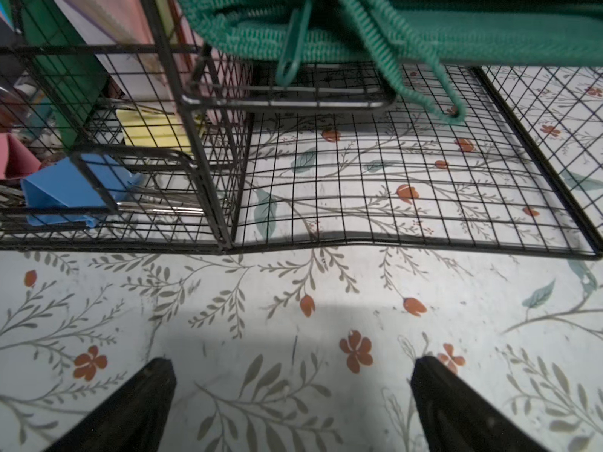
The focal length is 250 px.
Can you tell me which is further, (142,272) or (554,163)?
(554,163)

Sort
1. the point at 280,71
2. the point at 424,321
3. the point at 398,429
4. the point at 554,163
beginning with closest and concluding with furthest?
the point at 280,71 < the point at 398,429 < the point at 424,321 < the point at 554,163

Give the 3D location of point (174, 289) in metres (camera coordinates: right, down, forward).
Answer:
(-0.070, 0.032, 0.137)

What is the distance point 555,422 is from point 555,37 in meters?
0.143

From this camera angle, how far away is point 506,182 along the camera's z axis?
0.614ft

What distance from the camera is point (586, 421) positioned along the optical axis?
0.384 feet

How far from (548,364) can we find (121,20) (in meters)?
0.240

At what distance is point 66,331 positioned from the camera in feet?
0.402

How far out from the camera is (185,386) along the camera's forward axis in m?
0.114

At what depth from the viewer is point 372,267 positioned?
0.150 meters

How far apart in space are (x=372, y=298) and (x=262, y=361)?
0.064 meters

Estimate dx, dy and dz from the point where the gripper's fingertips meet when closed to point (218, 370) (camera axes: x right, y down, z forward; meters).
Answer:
(-0.035, 0.014, 0.023)

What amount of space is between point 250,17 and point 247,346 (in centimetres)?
12.5

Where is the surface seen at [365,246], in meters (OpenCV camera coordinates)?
(0.039, 0.012, 0.156)

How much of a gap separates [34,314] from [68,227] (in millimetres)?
45

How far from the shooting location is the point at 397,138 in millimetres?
209

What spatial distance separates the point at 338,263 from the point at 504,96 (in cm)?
23.6

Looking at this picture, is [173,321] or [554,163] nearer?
[173,321]

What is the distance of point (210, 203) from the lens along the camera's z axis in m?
0.109

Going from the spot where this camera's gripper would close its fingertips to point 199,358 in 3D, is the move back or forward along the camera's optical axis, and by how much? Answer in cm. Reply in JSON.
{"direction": "forward", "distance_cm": 2.5}

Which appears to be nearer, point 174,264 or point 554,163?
point 174,264

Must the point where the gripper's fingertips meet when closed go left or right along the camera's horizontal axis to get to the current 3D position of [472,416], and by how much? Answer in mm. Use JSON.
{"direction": "right", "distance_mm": 48}

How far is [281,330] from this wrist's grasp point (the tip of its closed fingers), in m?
0.034

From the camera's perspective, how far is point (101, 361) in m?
0.117

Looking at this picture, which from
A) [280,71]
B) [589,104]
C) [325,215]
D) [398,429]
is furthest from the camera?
[589,104]

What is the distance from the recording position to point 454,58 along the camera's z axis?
3.26 inches

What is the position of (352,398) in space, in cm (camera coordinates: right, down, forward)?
(2.3, 7.3, 11.6)
